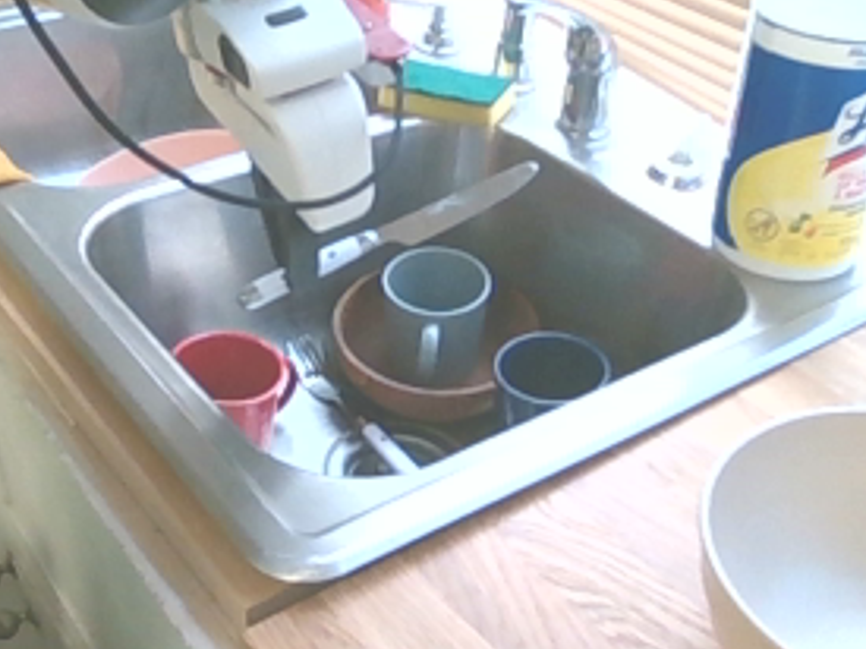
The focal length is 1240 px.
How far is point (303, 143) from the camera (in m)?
0.634
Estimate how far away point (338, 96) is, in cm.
63.7
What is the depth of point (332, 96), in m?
0.637
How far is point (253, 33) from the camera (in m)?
0.630
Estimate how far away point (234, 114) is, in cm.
73.2
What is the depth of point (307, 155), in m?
0.637
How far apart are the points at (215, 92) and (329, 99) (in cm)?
14.1
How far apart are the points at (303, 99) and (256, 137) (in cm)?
7.6
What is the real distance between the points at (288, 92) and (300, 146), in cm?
2.8
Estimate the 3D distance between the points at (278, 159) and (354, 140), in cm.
5.3
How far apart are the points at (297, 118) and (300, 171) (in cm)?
2.7
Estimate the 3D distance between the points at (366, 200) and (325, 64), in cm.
7.8
